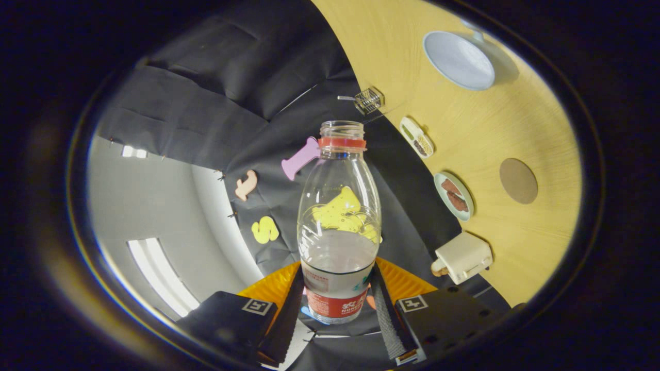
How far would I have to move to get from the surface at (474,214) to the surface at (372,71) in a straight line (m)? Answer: About 0.564 meters
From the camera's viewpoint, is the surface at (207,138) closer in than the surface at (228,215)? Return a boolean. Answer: True
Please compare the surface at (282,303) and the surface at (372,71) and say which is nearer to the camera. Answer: The surface at (282,303)
